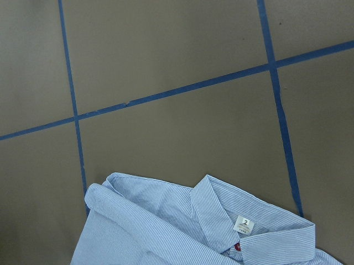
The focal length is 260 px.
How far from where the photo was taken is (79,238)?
0.526 metres

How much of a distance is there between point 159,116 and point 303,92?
22.8 cm

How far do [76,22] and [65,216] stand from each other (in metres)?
0.410

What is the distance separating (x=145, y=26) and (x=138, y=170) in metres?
0.263

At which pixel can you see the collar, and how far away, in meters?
(243, 224), 0.385 meters

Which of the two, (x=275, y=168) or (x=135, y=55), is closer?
(x=275, y=168)

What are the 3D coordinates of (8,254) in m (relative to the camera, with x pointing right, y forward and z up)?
(-0.412, 0.619, -0.300)

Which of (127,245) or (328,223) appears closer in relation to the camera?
(328,223)

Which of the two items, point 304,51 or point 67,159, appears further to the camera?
point 67,159

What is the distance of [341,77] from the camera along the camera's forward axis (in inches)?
13.33

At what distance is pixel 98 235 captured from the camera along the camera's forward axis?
19.32 inches

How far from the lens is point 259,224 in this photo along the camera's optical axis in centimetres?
37.6

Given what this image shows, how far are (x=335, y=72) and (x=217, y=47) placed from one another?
17.0 centimetres

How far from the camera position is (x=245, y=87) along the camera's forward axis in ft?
1.279

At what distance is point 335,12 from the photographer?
1.120ft

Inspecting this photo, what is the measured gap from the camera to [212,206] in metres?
0.398

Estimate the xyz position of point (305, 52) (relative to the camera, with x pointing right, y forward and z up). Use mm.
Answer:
(178, 356, 111)

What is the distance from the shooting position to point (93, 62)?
20.24 inches
